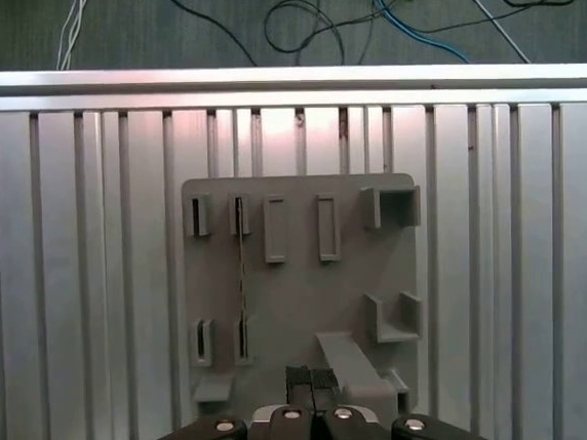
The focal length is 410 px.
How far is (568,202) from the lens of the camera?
0.383 metres

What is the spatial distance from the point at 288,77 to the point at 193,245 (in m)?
0.173

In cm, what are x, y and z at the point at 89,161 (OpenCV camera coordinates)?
(-18.4, -5.3, 36.2)

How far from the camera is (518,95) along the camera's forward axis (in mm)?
381

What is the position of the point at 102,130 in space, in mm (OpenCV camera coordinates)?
(-174, -81, 365)

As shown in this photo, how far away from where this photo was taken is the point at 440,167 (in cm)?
37.8

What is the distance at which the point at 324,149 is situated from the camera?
1.221 ft

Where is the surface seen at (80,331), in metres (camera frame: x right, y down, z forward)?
(-0.193, 0.101, 0.359)

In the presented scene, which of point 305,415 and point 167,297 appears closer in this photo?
point 305,415

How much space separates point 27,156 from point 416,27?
1185mm

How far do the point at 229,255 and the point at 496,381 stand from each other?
0.903ft

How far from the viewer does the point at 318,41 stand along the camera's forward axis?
3.985ft

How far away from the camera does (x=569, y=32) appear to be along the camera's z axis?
4.180ft

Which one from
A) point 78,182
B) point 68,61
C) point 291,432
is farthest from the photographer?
point 68,61

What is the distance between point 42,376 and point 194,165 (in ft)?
0.784

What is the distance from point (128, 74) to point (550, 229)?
16.23 inches

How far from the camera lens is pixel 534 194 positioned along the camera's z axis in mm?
382

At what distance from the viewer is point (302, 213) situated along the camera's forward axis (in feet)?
1.185

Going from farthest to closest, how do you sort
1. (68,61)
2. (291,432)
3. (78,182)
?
(68,61), (78,182), (291,432)

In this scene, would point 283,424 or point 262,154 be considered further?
point 262,154

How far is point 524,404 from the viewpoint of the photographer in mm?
380

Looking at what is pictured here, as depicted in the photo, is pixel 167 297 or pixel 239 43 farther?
pixel 239 43

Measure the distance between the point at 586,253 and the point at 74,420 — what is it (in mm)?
499
